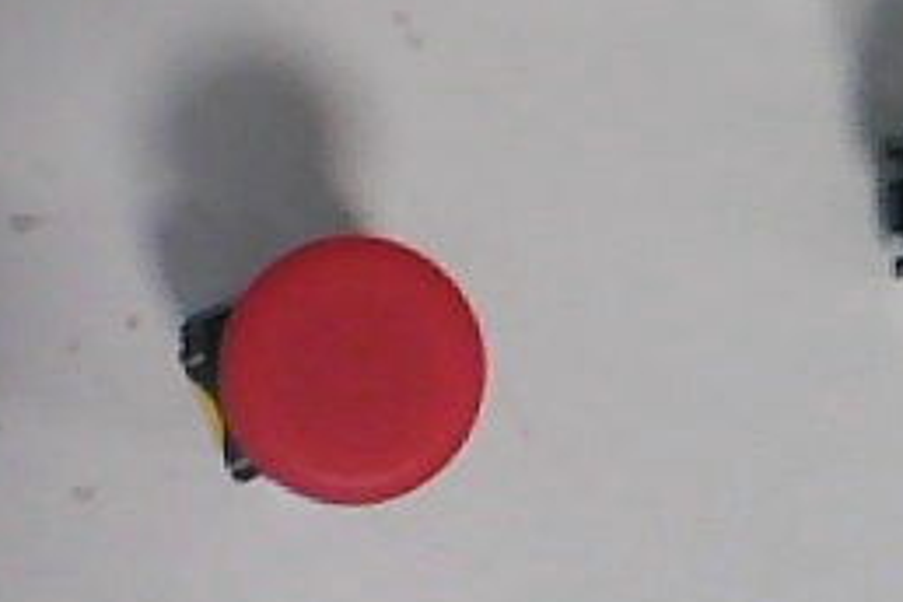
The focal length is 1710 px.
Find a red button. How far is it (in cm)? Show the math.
Position in the image: (355, 369)
Endpoints: (353, 236), (353, 502)
Size in pixels = 502 - 236 = 266 px
True size ≈ 3.7 cm
Distance = focal length · true size / size in pixels = 1710 · 3.7 / 266 = 23.8 cm
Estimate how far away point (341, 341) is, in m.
0.24
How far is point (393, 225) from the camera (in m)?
0.33
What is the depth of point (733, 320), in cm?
33.9
